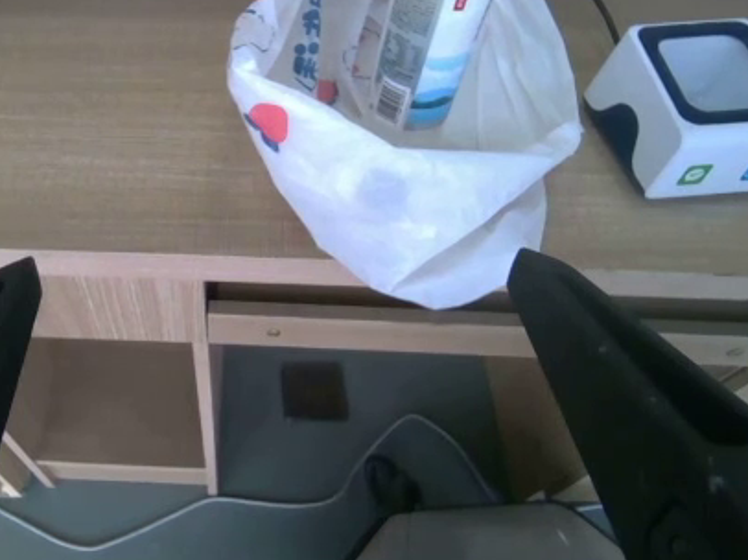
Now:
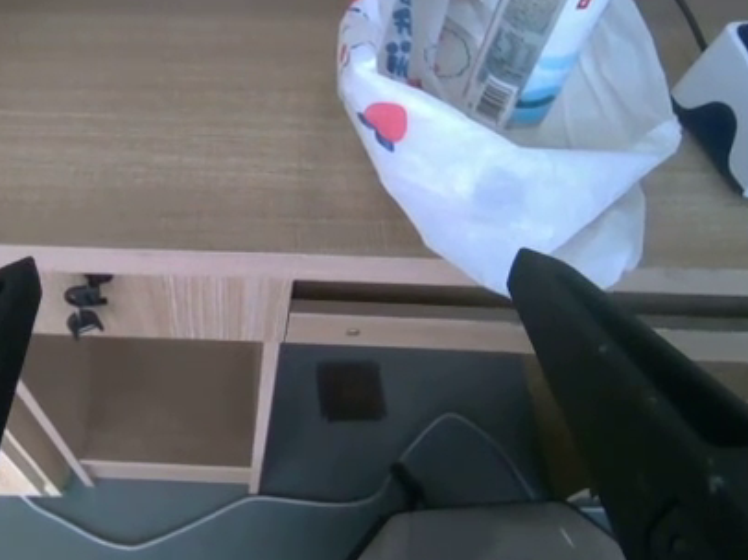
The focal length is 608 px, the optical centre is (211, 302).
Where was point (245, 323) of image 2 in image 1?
[165, 324]
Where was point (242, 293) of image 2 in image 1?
[155, 295]
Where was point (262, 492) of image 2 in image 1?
[221, 493]
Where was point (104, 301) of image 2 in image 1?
hidden
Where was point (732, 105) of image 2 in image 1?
[634, 107]
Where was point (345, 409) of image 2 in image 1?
[309, 410]
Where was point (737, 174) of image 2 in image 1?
[640, 175]
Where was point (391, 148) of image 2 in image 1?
[276, 149]
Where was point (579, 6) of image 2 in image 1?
[456, 8]
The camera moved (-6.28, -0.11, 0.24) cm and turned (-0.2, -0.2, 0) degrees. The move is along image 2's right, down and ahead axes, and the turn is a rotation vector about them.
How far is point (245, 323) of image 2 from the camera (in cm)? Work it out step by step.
Same point in image 1: (165, 324)
Lens distortion: small
Corrected for the turn = (165, 324) rotated by (0.2, 0.2, 0) degrees = (167, 322)
Disparity in x = 167 - 245 = -78 px
Pixels from centre = 167 - 211 = -44 px
Depth = (focal length * move right - pixels from centre * move ahead) / disparity = (608 * (-6.28) - (-44) * 0.24) / (-78) = (-3818.24 - (-10.56)) / (-78) = -3807.68 / (-78) = 48.8 cm
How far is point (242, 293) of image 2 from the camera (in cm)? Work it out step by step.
Same point in image 1: (155, 295)
Lens distortion: small
Corrected for the turn = (155, 295) rotated by (0.2, 0.2, 0) degrees = (157, 293)
Disparity in x = 157 - 242 = -85 px
Pixels from centre = 157 - 211 = -54 px
Depth = (focal length * move right - pixels from centre * move ahead) / disparity = (608 * (-6.28) - (-54) * 0.24) / (-85) = (-3818.24 - (-12.96)) / (-85) = -3805.28 / (-85) = 44.8 cm
